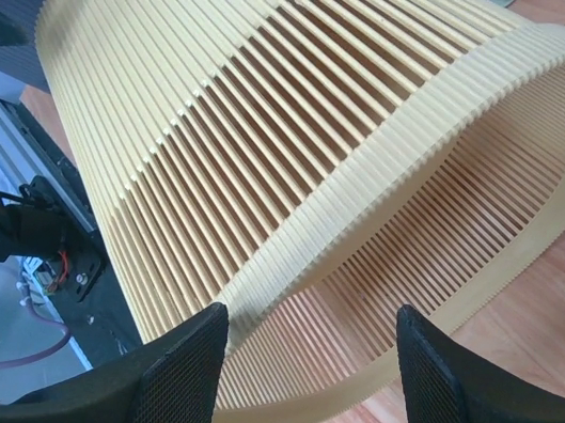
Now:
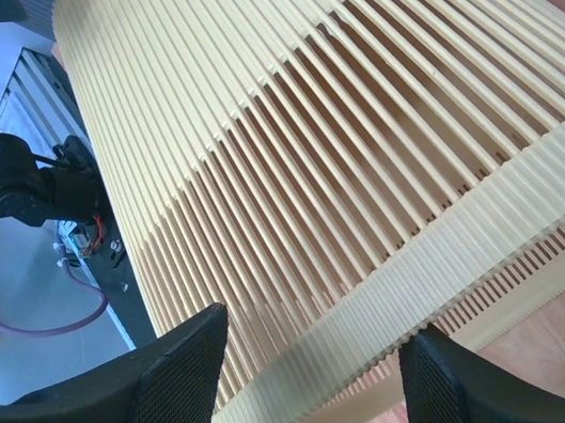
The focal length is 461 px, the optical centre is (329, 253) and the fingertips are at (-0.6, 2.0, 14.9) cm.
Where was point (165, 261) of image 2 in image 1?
[133, 240]
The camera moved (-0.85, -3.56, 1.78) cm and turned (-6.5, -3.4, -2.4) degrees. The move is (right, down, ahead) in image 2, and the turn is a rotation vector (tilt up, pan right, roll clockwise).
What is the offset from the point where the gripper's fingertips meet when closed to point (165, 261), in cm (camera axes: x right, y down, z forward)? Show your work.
Match in image 1: (133, 240)
Lens distortion: small
Corrected for the turn = (133, 240) rotated by (6.5, 3.4, 2.4) degrees = (164, 181)
Disparity in y = 181 - 261 = -80 px
Pixels from centre = 181 - 253 = -72 px
Depth = (focal length * move down - pixels from centre * move ahead) / disparity = (461 * (-3.56) - (-72) * 1.78) / (-80) = (-1641.16 - (-128.16)) / (-80) = -1513 / (-80) = 18.9 cm
Right of the camera = (x - centre x) * depth / focal length = (165 - 329) * 18.9 / 461 = -6.7 cm
Down from the camera = (y - centre y) * depth / focal length = (261 - 253) * 18.9 / 461 = 0.3 cm
Offset = (right, down, depth) - fingertips = (-6.7, 0.3, 18.9) - (-0.6, 2.0, 14.9) = (-6.1, -1.7, 4.0) cm
Between the fingers? no
